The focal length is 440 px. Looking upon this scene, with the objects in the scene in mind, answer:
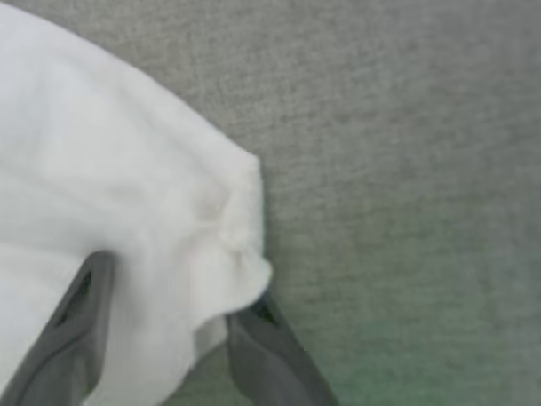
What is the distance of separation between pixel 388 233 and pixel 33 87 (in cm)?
9.6

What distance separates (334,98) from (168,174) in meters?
0.04

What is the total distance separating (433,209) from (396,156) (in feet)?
0.04

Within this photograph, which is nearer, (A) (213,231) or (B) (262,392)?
(B) (262,392)

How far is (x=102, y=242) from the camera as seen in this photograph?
10.3cm

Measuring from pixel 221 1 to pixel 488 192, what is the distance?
0.07m

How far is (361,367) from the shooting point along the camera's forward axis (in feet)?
0.32

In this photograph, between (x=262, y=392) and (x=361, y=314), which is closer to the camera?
(x=262, y=392)

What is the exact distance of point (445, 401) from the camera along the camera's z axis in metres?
0.10

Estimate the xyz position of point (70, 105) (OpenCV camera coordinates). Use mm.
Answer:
(-51, -26, 107)

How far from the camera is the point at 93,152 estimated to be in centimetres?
10.5

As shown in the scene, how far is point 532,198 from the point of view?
0.10 m

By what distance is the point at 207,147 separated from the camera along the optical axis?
4.23 inches

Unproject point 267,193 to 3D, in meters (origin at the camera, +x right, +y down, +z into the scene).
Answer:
(-0.001, -0.002, 0.104)

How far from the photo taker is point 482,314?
10.0 centimetres

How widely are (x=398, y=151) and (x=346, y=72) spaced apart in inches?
0.86

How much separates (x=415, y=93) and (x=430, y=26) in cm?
1.7

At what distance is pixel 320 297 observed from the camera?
3.98 inches

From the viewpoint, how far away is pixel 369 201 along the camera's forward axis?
0.10 m

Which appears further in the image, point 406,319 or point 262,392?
point 406,319

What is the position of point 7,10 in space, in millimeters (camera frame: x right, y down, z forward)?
(-71, -54, 110)
